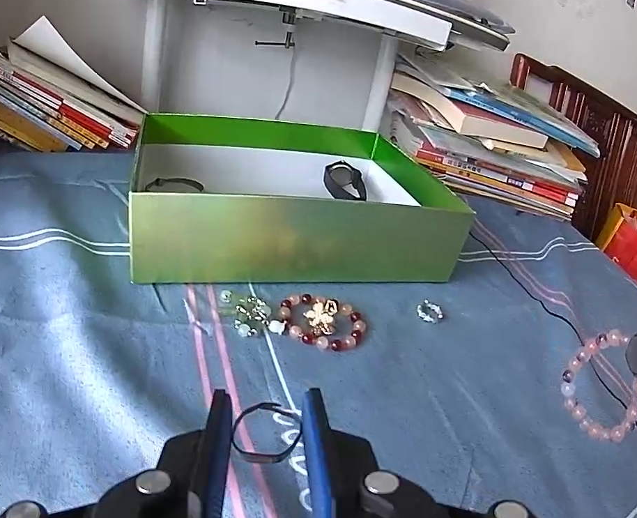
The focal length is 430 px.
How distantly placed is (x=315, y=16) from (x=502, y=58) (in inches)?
20.08

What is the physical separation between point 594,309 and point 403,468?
0.35m

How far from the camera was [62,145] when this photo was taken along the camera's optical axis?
1.482 feet

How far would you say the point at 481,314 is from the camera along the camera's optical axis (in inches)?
14.07

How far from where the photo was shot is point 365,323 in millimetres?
303

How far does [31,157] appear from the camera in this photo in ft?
1.38

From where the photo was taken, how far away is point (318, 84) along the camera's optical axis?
2.200 feet

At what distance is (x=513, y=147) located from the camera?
1.747ft

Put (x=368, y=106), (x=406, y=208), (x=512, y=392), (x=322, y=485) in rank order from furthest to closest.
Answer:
1. (x=368, y=106)
2. (x=406, y=208)
3. (x=512, y=392)
4. (x=322, y=485)

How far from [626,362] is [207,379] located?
15.80 inches

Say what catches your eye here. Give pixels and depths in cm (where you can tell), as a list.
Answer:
- open green box (293, 241): 30.7 cm
- dark band (169, 180)
- small silver ring (430, 312)
- gold flower (322, 323): 28.6 cm
- small white desk (300, 1): 33.6 cm
- black watch (345, 180): 49.0 cm

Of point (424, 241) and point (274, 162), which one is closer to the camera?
point (424, 241)

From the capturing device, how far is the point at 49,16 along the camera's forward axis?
18.25 inches

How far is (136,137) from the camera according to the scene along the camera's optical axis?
1.604 ft

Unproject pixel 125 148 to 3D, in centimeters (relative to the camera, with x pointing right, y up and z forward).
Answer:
(-23.5, 14.2, 48.3)

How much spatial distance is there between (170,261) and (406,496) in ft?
0.81

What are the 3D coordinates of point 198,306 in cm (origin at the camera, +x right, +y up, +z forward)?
(-8.2, -3.2, 28.5)

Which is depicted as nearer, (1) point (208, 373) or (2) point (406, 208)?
(1) point (208, 373)
